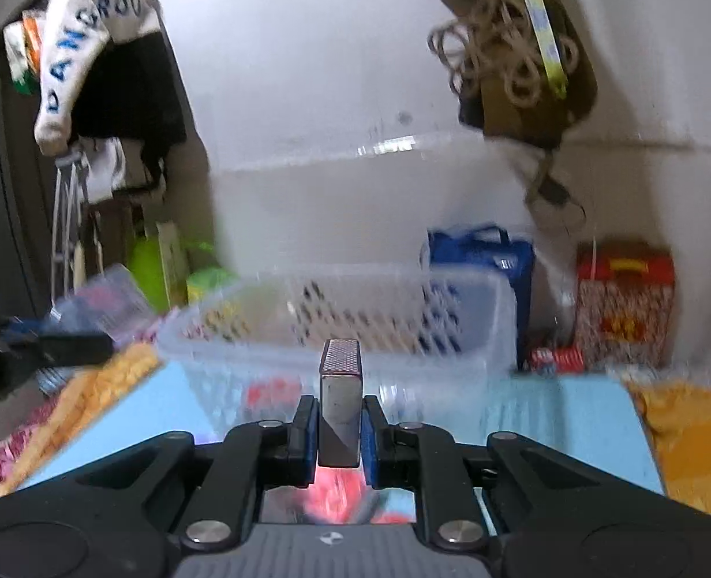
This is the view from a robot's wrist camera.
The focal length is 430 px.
[request] What's farther from the viewpoint: the spot at column 494, row 4 or the spot at column 311, row 156?
[reply] The spot at column 311, row 156
[request] Using depth, how far is the spot at column 378, row 59 from the spot at column 473, row 13? Report lengths in inches.
[reply] 13.3 inches
[request] What is the distance between the camera and the spot at column 378, row 59? Report lengths in inches.
[reply] 38.4 inches
[request] how far away is the spot at column 70, row 202 from the camera in this shot
Report lengths in inches.
[reply] 57.0 inches
[request] Depth estimate for the spot at column 473, row 13, please. Report lengths in inches.
[reply] 27.0 inches
[request] Please determine whether the spot at column 511, row 226 is closer to the camera than the spot at column 100, row 471. Yes or no?
[reply] No
[request] Calculate the distance from the spot at column 70, row 202 to the spot at column 100, row 471. Report lengths in inches.
[reply] 71.3 inches
